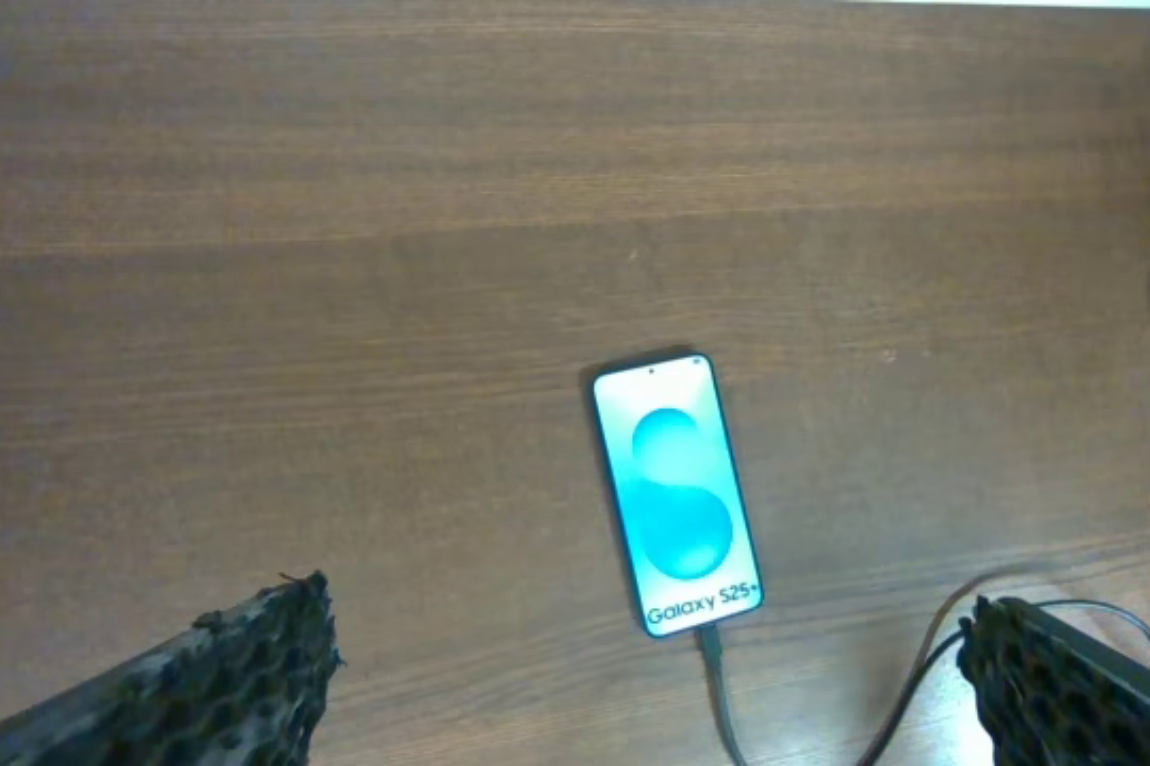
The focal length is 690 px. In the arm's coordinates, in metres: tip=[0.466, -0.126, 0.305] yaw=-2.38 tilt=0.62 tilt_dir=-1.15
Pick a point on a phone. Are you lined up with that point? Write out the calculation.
Phone: at (682, 501)
Going straight down, the gripper lands at: (536, 510)
Gap right in the picture ≈ 0.085 m
Gap up in the picture ≈ 0.006 m
Picture right, in the arm's axes = (cos(yaw), sin(yaw)) = (cos(-2.38), sin(-2.38)) = (-0.724, -0.690)
Picture up, in the arm's axes = (-sin(yaw), cos(yaw)) = (0.690, -0.724)
Move = gap right × picture right + gap up × picture up = 0.085 × (-0.724, -0.690) + 0.006 × (0.690, -0.724) = (-0.057, -0.063) m
Target = tip + move = (0.466, -0.126) + (-0.057, -0.063) = (0.409, -0.189) m
Length of the move = √((-0.057)² + (-0.063)²) = 0.085 m
Lined up (within 0.02 m)? 0.085 ≥ 0.02, so no
